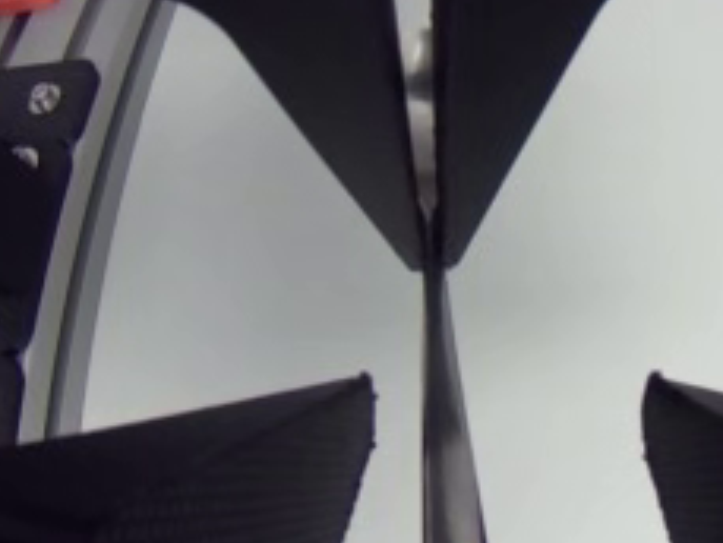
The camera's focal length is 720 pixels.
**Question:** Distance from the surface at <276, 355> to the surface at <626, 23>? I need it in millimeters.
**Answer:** About 209 millimeters

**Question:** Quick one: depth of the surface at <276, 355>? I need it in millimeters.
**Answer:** About 251 millimeters

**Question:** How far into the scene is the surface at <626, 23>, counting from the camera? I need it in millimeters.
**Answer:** About 294 millimeters

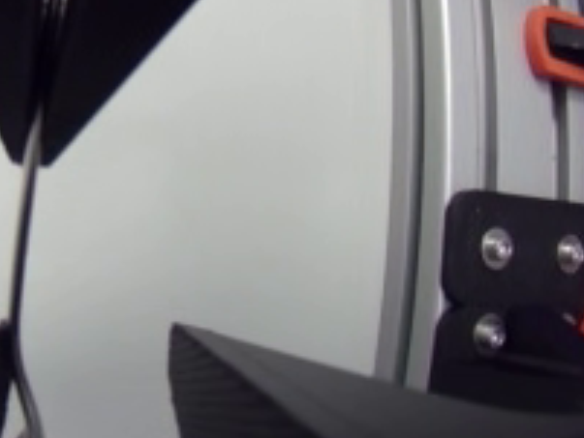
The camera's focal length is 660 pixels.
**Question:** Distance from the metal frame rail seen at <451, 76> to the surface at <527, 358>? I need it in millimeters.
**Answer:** About 103 millimeters

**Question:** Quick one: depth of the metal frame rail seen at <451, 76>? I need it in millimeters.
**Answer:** About 237 millimeters

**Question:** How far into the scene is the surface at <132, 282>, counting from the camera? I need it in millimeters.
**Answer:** About 227 millimeters

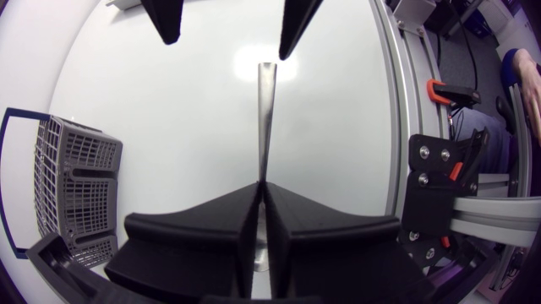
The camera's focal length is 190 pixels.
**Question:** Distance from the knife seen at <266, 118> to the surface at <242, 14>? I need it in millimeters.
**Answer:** About 242 millimeters

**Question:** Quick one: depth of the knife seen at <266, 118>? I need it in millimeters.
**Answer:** About 108 millimeters

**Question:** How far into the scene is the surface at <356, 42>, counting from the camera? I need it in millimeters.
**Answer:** About 231 millimeters

